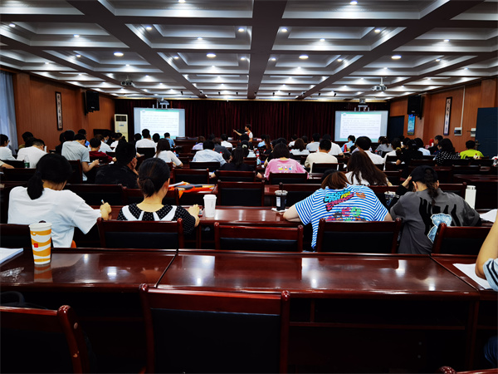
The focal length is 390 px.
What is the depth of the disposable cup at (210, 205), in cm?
272.1
